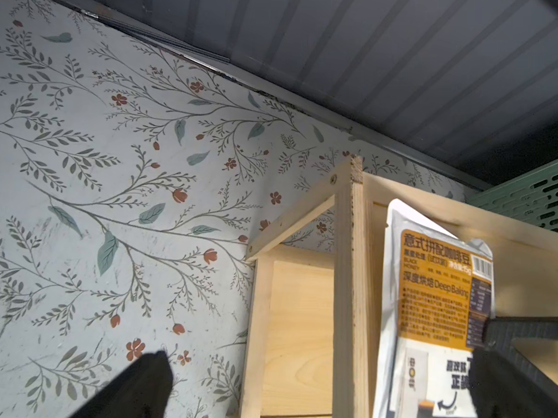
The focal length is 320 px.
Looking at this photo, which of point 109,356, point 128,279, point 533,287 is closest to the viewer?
point 533,287

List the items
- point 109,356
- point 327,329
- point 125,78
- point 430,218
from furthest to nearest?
point 125,78 > point 327,329 > point 109,356 > point 430,218

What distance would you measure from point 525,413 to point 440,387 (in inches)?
4.37

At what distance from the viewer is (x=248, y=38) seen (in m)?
0.446

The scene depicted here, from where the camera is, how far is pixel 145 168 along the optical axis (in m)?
0.376

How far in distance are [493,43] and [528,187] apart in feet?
0.708

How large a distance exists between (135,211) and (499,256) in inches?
13.71

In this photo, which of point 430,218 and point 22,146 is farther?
point 22,146

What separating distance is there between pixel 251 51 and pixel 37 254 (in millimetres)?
344

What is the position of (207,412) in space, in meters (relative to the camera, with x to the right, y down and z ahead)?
(-0.066, 0.182, 0.328)

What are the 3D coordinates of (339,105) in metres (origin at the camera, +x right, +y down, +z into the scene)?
(0.104, -0.166, 0.524)

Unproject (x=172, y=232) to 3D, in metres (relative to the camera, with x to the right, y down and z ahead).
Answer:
(-0.114, 0.023, 0.366)

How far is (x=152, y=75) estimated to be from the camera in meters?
0.412

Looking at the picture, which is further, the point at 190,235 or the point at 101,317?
the point at 190,235

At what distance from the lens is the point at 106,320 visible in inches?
12.72

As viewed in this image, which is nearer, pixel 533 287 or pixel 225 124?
pixel 533 287

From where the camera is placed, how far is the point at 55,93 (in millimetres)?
366

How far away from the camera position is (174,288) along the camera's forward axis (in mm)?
350

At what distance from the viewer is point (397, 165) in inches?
20.64

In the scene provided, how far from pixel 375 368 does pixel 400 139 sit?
0.487 metres

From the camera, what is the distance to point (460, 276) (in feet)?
0.599

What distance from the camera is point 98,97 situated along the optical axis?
0.380 meters

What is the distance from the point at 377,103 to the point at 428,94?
80 mm
